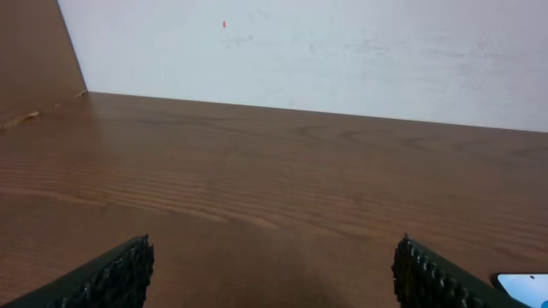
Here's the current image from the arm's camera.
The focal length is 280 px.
The z-distance from the camera to the phone is 25.9 cm.
The TCP, moving up or down in the tool frame to center on the phone, needs to go 15.3 cm down.
To line the gripper up with the phone, it needs to move 23.4 cm to the right.
